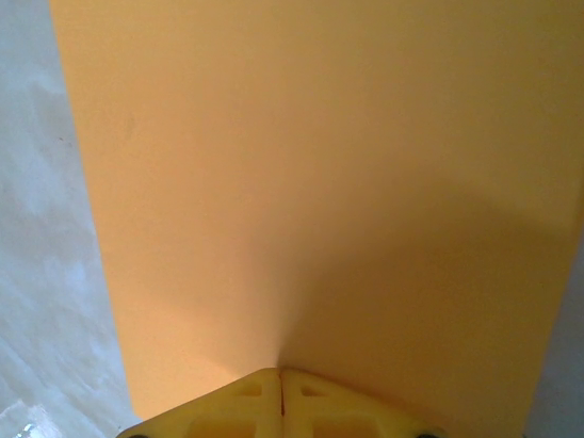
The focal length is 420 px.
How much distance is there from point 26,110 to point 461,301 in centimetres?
10.9

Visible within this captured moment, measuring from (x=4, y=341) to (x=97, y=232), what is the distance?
102mm

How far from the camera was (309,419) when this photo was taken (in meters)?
0.068

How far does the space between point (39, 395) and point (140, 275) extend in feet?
0.361

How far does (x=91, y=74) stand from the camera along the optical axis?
3.47 inches

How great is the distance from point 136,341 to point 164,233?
0.041m

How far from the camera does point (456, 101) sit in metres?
0.056

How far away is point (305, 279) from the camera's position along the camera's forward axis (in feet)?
0.259

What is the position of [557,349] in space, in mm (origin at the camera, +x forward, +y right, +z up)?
(61, 38, -19)

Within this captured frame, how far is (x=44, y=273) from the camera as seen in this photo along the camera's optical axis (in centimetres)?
12.9

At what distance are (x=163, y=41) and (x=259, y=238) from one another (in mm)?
40

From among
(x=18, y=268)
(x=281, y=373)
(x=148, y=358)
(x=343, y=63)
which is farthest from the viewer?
(x=18, y=268)

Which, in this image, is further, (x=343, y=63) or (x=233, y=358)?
(x=233, y=358)

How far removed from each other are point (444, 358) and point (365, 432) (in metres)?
0.018

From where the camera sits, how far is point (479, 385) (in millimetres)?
69

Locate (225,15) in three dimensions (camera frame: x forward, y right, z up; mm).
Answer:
(68, -11, 33)

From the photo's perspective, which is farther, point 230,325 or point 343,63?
point 230,325

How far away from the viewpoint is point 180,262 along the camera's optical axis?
0.095 m

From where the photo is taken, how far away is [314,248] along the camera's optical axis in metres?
0.075

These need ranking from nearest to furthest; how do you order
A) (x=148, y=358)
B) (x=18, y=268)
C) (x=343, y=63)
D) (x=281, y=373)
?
(x=343, y=63) < (x=281, y=373) < (x=148, y=358) < (x=18, y=268)

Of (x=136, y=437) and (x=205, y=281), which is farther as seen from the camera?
(x=205, y=281)

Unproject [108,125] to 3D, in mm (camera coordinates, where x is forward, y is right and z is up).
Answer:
(91, -40, 20)

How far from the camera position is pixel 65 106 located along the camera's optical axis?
0.096 m
